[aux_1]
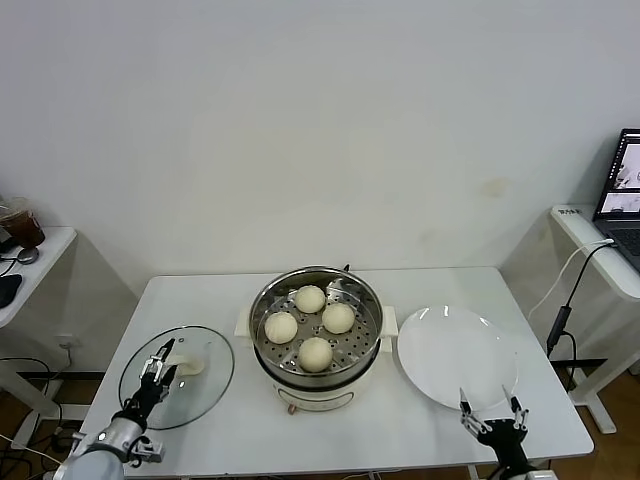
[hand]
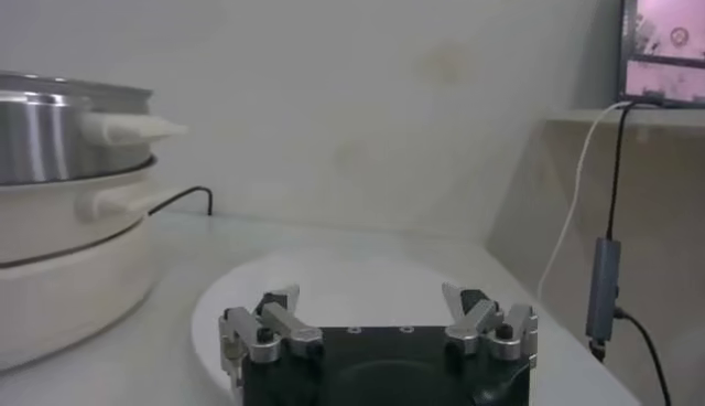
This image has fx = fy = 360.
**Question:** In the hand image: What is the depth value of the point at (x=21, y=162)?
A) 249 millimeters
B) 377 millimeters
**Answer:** A

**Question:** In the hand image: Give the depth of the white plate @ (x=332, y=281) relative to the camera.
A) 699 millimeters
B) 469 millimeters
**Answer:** B

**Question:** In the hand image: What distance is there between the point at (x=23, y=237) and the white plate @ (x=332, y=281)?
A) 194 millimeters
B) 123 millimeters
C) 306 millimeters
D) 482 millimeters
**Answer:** C

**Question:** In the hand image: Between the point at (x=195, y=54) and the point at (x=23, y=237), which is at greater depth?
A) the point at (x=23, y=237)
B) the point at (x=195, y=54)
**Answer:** B

